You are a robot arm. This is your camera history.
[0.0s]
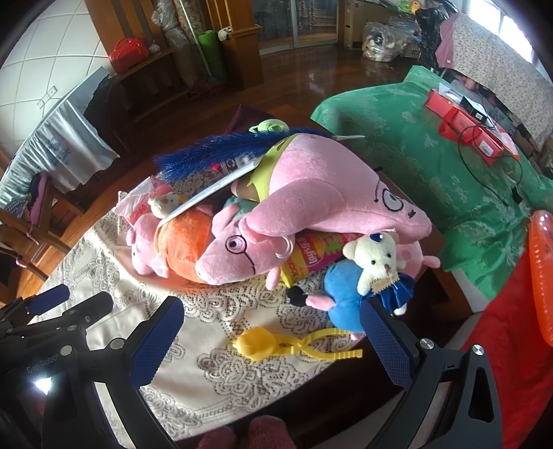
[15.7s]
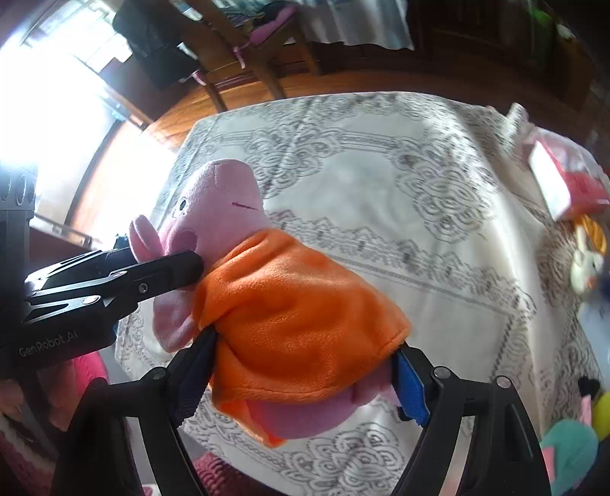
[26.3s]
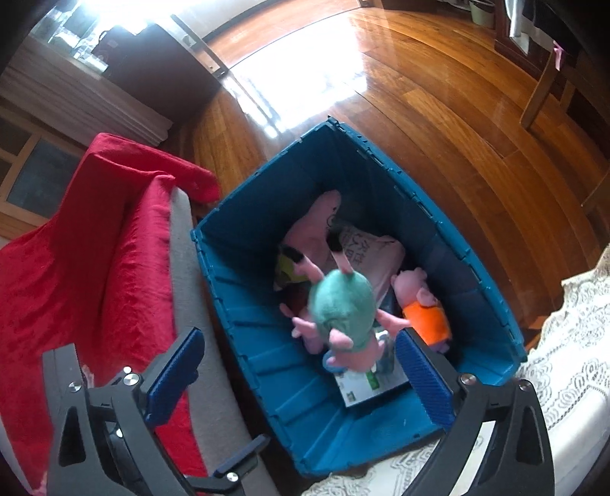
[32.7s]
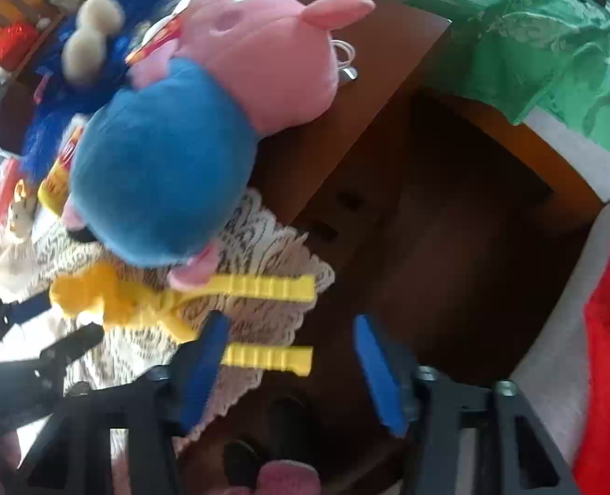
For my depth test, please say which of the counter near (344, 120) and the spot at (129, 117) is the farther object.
counter near (344, 120)
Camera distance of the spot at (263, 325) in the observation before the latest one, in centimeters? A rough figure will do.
48
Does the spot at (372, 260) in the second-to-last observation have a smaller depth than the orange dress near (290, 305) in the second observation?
No
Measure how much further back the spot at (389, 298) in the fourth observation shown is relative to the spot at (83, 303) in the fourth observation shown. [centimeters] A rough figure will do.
41
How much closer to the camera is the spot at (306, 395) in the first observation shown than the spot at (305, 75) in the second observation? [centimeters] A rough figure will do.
74
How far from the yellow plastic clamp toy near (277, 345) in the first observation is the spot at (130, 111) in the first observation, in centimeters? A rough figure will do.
216
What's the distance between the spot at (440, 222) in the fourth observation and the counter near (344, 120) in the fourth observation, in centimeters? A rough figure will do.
47
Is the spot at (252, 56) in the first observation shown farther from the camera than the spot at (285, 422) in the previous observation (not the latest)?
Yes
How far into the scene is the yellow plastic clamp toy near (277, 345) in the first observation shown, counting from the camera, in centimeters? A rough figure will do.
29
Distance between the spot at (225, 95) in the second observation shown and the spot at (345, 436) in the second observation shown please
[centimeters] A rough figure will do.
186
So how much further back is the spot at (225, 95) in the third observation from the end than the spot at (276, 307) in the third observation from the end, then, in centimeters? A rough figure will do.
123
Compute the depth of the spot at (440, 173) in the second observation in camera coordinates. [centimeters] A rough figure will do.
22
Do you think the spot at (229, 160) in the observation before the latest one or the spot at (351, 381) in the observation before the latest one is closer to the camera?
spot at (351, 381) in the observation before the latest one
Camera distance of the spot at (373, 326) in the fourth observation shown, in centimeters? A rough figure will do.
11
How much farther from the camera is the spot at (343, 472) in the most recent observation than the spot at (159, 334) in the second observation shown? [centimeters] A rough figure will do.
40
